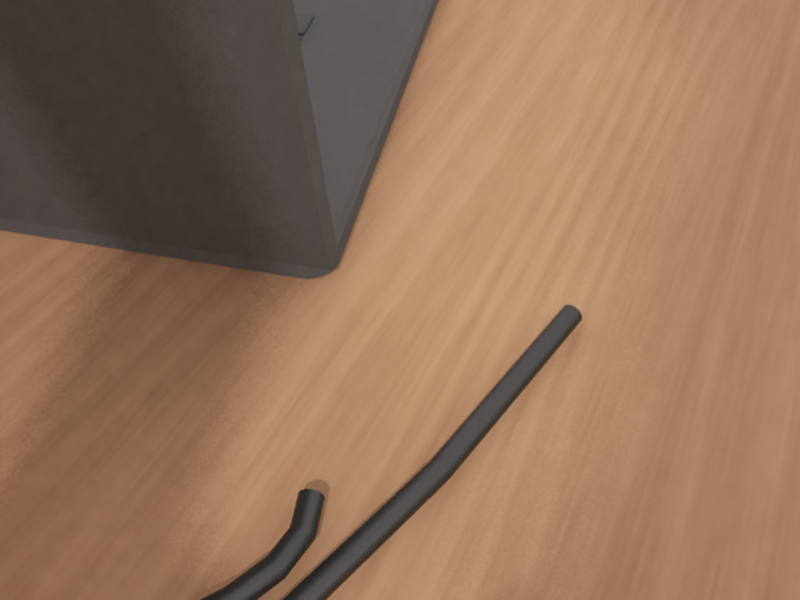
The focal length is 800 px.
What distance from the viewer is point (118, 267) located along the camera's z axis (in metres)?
0.244

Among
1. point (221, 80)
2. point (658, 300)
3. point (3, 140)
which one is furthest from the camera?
point (658, 300)

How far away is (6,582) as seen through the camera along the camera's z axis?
175 mm

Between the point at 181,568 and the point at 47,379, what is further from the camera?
the point at 47,379

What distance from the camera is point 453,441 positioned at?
195 mm

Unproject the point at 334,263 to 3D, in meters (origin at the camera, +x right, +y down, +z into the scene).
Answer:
(-0.020, -0.011, 0.241)

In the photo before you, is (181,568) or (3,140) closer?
(181,568)

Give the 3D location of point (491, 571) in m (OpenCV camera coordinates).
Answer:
(0.020, 0.061, 0.179)

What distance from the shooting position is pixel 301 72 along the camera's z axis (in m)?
0.174

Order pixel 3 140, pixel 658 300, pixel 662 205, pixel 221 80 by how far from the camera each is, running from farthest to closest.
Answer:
pixel 662 205
pixel 658 300
pixel 3 140
pixel 221 80

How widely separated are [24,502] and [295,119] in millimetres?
110

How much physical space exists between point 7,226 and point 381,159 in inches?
4.88

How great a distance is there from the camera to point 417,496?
185 millimetres

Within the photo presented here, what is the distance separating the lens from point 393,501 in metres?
0.183

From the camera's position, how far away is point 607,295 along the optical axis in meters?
0.240

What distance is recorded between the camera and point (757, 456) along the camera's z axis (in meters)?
0.201

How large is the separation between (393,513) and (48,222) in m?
0.141

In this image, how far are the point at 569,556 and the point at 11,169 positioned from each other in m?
0.178

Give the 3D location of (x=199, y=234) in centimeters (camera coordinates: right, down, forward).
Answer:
(-5.8, -1.9, 23.1)

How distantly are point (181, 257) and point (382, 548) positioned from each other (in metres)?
0.112

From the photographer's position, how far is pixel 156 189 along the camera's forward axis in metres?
0.215

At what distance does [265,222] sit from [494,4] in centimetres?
20.6
